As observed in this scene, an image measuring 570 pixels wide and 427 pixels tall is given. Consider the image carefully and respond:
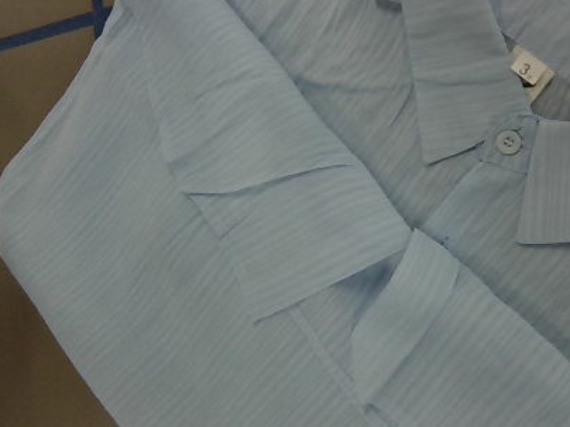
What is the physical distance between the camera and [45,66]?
1.606 ft

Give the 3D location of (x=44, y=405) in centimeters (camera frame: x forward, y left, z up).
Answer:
(49.9, 17.6, -14.1)

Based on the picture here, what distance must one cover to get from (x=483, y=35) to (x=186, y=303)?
0.811ft

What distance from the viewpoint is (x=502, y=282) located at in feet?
1.098

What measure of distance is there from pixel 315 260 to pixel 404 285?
0.185 ft

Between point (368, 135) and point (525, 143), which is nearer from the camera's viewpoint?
point (525, 143)

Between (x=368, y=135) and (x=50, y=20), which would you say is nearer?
(x=368, y=135)

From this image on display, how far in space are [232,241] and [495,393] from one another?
180 mm

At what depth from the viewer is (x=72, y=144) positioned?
478 mm

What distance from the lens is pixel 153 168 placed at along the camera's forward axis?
1.457ft

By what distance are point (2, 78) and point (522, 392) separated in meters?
0.430

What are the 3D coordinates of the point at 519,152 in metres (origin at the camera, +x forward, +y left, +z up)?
(0.327, -0.121, 0.031)

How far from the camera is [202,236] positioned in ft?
1.396

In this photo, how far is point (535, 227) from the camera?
1.062ft

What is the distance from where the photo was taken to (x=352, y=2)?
36.6 centimetres

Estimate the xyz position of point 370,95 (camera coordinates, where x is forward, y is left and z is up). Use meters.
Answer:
(0.367, -0.049, 0.067)

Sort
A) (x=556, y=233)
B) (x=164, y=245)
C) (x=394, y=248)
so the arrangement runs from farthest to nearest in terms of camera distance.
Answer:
1. (x=164, y=245)
2. (x=394, y=248)
3. (x=556, y=233)

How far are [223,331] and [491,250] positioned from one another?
17.7 centimetres

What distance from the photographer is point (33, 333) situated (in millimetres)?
503

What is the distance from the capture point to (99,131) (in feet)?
1.527

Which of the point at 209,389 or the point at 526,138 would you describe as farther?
the point at 209,389

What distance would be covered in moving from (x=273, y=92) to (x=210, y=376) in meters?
0.184

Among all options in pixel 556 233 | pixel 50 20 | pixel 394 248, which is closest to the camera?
pixel 556 233
